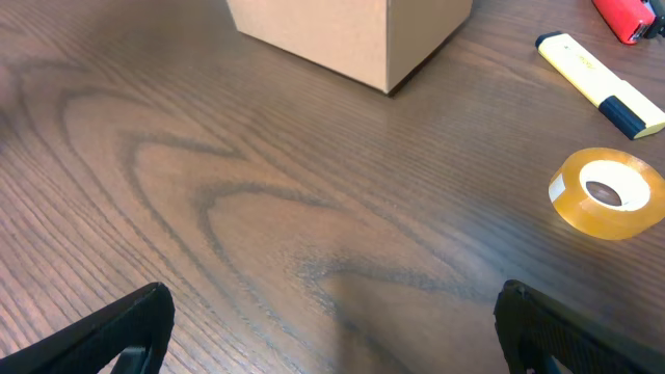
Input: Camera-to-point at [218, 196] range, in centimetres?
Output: 24.0
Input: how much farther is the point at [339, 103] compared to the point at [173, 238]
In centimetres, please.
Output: 5.6
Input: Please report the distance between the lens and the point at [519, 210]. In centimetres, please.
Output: 21.2
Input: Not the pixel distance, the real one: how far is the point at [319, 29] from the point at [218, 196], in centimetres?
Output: 15.4
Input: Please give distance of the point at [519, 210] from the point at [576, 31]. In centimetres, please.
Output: 20.8
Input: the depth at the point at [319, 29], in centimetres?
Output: 27.0
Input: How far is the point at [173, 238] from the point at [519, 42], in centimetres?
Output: 33.2
